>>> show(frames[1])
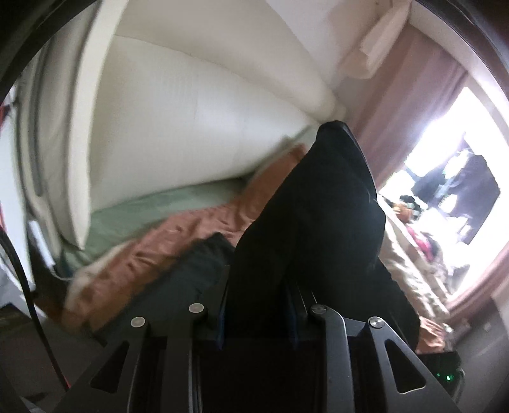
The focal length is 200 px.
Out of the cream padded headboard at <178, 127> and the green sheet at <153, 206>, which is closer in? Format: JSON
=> {"answer": "cream padded headboard"}
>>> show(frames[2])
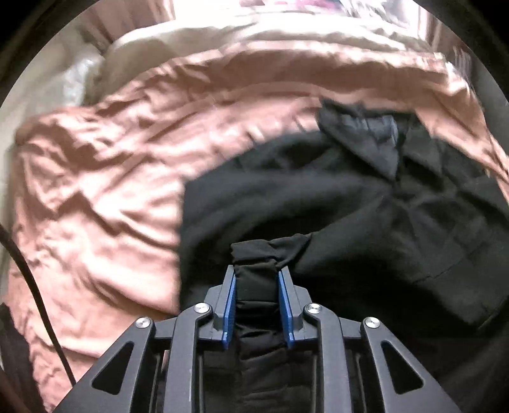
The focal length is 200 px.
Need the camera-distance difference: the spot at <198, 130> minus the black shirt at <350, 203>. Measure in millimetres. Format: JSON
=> {"answer_mm": 131}
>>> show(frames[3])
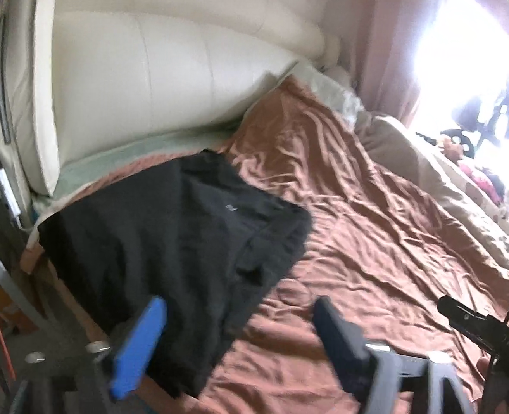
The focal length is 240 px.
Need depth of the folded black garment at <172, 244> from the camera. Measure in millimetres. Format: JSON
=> {"answer_mm": 231}
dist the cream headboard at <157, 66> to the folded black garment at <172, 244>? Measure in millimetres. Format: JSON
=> {"answer_mm": 522}
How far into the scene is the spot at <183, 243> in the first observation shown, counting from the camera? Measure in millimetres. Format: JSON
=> {"answer_mm": 470}
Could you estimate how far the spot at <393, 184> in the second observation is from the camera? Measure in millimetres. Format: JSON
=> {"answer_mm": 159}
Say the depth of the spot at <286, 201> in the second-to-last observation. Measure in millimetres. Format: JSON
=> {"answer_mm": 158}
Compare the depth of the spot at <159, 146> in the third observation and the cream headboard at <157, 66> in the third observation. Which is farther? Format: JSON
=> {"answer": "spot at <159, 146> in the third observation"}
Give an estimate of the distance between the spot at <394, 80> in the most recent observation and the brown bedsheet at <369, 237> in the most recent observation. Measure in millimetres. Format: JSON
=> {"answer_mm": 1324}
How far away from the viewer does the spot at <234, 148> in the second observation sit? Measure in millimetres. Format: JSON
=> {"answer_mm": 242}
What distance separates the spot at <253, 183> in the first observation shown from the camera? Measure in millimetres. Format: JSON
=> {"answer_mm": 795}
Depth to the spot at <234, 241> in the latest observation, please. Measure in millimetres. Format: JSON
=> {"answer_mm": 258}
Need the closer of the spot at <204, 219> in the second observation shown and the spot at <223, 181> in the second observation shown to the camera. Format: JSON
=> {"answer": "spot at <204, 219> in the second observation shown"}
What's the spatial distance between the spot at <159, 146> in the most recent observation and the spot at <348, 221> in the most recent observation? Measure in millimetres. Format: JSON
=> {"answer_mm": 568}
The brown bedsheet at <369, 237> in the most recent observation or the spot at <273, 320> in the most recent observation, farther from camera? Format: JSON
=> {"answer": "brown bedsheet at <369, 237> in the most recent observation"}
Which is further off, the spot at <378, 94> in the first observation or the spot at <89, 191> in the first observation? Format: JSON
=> {"answer": "spot at <378, 94> in the first observation"}
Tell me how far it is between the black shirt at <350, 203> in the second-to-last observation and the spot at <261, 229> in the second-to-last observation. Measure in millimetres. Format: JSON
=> {"answer_mm": 77}
